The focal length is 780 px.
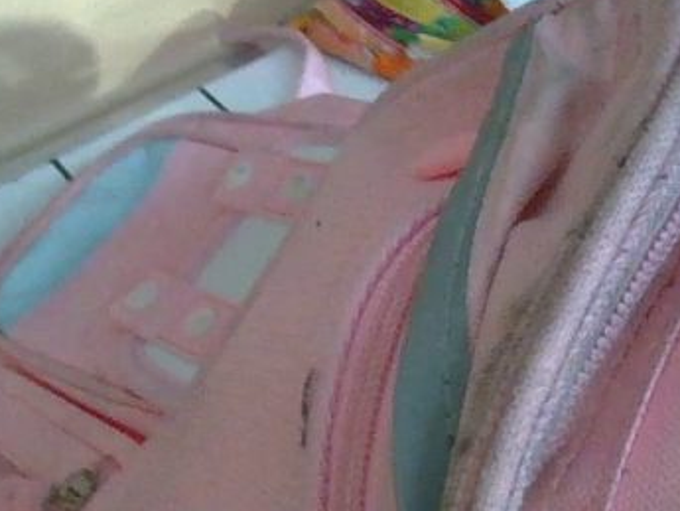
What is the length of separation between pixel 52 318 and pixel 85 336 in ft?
0.073

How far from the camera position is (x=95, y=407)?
0.361 m

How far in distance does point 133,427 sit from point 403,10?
1.006ft

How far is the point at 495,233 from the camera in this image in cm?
10.7

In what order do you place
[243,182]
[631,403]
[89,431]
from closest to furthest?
1. [631,403]
2. [89,431]
3. [243,182]

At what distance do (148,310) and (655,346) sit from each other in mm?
327

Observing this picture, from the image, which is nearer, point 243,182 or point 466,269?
point 466,269

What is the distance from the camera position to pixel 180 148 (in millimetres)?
453

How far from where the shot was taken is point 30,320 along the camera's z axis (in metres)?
0.396

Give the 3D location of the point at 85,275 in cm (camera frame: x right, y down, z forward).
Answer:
(-12.8, 1.1, 41.2)

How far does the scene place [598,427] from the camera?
8.7 cm

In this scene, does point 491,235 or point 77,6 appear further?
point 77,6

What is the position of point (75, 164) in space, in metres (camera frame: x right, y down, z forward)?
(-0.150, -0.051, 0.471)

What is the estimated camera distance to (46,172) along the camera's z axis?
0.469 meters

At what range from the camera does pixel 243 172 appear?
433mm

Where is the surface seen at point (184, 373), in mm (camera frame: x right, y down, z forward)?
(-70, 55, 362)

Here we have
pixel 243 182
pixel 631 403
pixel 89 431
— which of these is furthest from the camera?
pixel 243 182

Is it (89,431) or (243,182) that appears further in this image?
(243,182)

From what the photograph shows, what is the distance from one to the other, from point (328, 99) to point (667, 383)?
0.413 metres

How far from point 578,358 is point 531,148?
0.149 ft

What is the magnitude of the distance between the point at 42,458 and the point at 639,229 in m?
0.326

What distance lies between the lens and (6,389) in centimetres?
37.2

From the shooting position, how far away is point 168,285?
397 millimetres
